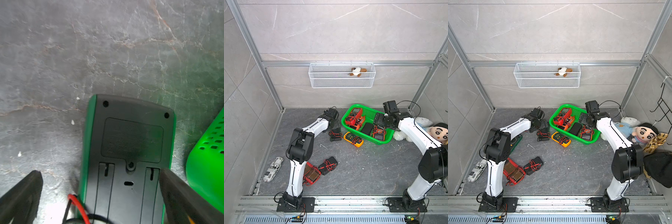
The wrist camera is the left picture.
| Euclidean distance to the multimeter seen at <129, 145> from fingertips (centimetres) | 3 |
